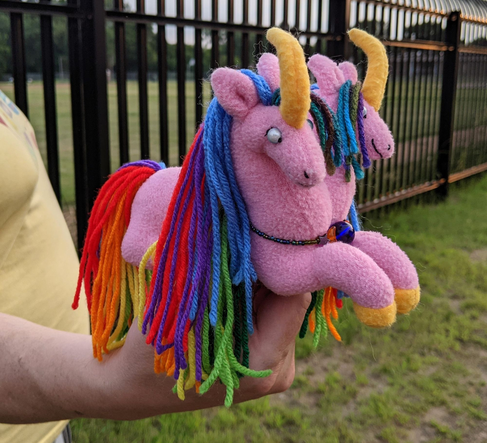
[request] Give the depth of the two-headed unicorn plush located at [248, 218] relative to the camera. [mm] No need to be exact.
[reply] 503 millimetres.
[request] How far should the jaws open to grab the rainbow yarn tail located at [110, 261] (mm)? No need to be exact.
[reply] 41 millimetres.
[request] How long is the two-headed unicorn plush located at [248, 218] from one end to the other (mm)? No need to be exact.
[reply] 272 millimetres.
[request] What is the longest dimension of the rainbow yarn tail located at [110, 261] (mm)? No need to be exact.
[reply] 144 millimetres.
